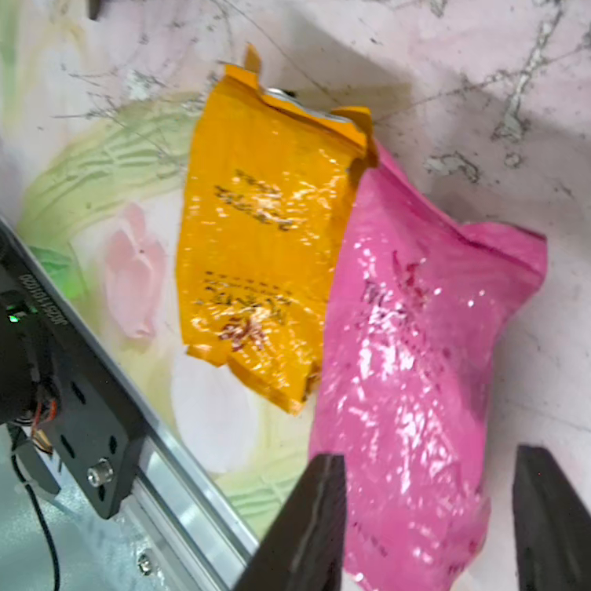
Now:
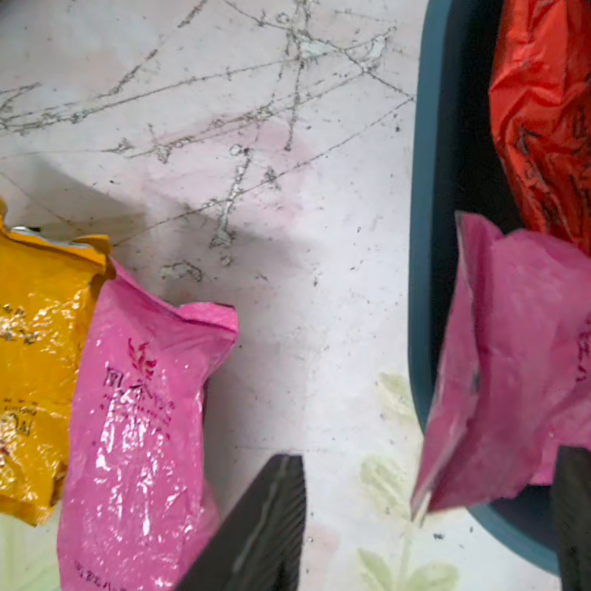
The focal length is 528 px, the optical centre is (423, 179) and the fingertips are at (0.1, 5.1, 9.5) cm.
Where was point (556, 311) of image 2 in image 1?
out of view
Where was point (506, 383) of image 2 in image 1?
out of view
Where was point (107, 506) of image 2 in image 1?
[360, 443]
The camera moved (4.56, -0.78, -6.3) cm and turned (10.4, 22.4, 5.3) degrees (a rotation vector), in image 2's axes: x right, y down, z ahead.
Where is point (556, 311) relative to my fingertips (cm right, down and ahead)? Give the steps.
Same point in image 1: out of view, so can't triangulate
Estimated depth ~ 10.7 cm
Right of the camera ~ 2.7 cm
Down from the camera ~ 2.5 cm
From the fingertips = (right, down, depth) - fingertips = (2.7, 2.5, 10.7) - (0.1, 5.1, 9.5) = (2.6, -2.6, 1.2) cm
Between the fingers? no
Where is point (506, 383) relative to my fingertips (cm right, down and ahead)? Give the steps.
Same point in image 1: out of view, so can't triangulate
Estimated depth ~ 10.3 cm
Right of the camera ~ 1.6 cm
Down from the camera ~ 3.7 cm
From the fingertips = (right, down, depth) - fingertips = (1.6, 3.7, 10.3) - (0.1, 5.1, 9.5) = (1.5, -1.4, 0.8) cm
Between the fingers? maybe
